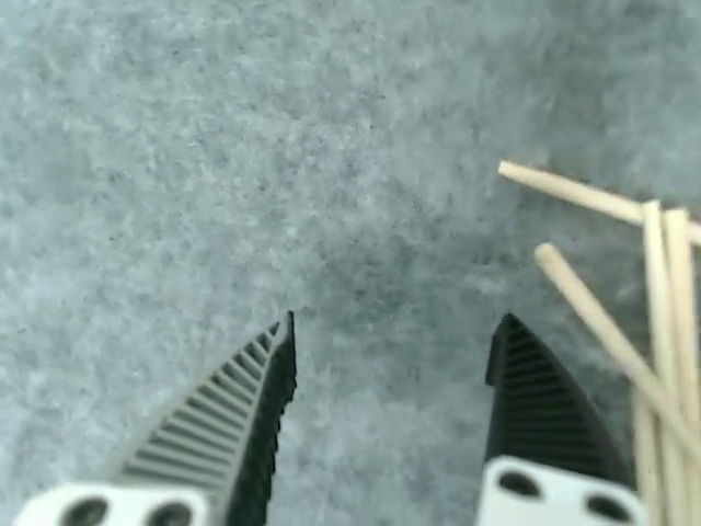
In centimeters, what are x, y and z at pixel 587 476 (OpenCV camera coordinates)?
(3.8, 3.3, 7.7)

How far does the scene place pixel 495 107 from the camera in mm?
156

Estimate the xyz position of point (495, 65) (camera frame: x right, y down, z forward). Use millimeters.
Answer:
(48, -61, 156)

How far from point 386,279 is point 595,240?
0.07 m

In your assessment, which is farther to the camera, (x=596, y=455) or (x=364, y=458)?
(x=364, y=458)

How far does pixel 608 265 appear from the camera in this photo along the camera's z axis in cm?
15.3

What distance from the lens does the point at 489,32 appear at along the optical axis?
156 mm

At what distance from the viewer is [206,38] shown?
163mm

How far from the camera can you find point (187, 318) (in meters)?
0.17

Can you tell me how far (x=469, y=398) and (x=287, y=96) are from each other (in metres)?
0.11

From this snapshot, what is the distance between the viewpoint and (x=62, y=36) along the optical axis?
0.17 m

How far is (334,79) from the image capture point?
0.16m

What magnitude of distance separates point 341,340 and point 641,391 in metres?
0.09

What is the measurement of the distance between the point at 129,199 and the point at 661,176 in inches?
6.69

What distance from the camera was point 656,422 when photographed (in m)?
0.14

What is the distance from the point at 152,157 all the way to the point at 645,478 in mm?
181

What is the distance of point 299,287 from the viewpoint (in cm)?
16.2

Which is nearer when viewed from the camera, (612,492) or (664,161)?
(612,492)

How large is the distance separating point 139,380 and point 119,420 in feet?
0.05

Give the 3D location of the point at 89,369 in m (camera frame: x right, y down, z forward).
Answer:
(-0.087, 0.037, 0.172)

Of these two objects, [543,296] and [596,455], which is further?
[543,296]
